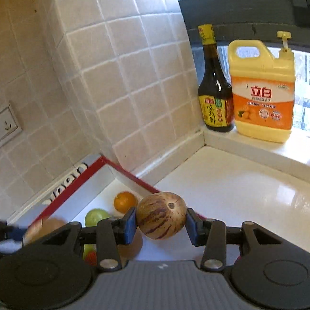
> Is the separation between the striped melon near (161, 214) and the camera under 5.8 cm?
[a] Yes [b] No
[b]
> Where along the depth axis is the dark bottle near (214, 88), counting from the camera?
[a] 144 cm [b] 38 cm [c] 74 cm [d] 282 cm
[b]
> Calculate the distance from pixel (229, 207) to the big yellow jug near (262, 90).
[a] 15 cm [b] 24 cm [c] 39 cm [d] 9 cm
[b]
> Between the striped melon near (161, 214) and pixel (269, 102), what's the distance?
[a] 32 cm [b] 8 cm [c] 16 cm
[a]
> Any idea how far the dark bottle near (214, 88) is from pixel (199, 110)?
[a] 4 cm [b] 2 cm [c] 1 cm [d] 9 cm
[d]
